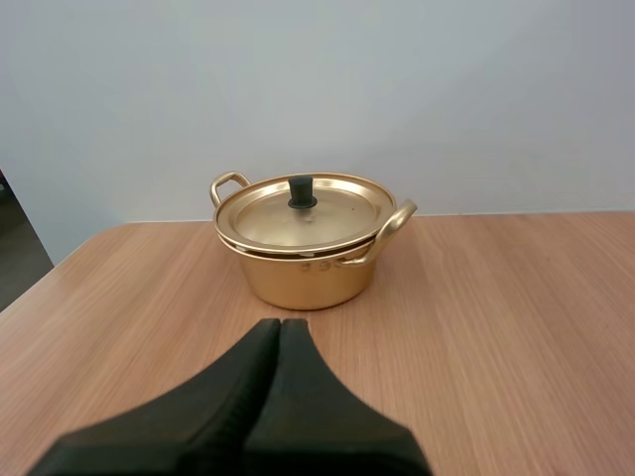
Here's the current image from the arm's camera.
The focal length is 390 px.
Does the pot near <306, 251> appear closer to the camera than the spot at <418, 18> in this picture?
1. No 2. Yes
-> 2
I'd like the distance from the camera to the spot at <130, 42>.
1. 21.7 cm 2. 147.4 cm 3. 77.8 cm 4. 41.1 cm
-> 4
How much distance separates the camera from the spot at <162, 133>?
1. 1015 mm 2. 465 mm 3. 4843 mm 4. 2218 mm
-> 2
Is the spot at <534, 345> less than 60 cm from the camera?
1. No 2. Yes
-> 2
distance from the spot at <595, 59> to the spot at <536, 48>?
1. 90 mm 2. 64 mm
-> 2
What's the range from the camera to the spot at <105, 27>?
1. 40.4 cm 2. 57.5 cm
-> 1
